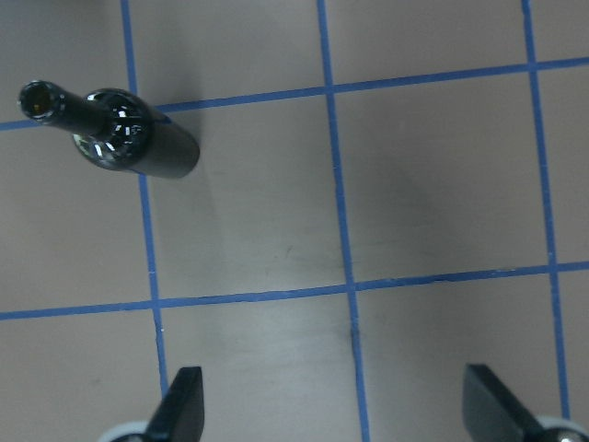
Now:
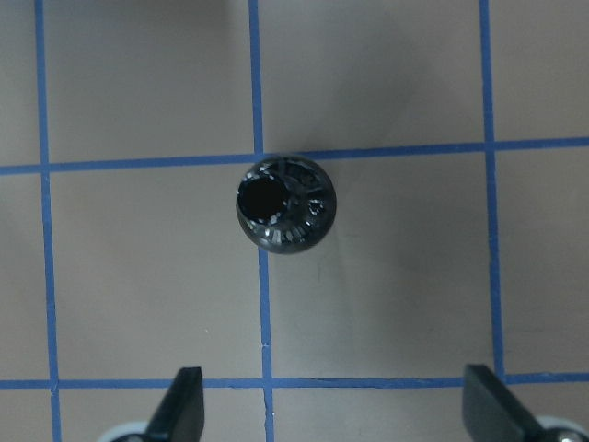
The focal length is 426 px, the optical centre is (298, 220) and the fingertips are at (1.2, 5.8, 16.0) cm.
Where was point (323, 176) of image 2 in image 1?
[146, 109]
